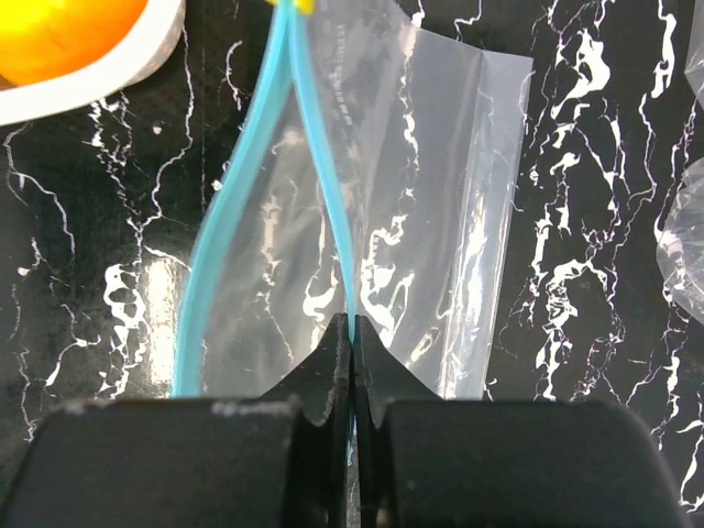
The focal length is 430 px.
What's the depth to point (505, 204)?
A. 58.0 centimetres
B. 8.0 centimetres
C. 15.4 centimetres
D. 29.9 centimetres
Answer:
D. 29.9 centimetres
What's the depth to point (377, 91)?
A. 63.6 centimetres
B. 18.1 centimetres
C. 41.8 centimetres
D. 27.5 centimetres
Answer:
D. 27.5 centimetres
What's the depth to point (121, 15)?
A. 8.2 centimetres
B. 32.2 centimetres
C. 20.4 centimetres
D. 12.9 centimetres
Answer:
C. 20.4 centimetres
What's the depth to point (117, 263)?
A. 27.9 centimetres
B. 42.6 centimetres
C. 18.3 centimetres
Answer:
A. 27.9 centimetres
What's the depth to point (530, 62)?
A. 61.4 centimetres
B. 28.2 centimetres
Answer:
B. 28.2 centimetres
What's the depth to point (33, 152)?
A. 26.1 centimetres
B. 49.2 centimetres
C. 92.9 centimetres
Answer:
A. 26.1 centimetres
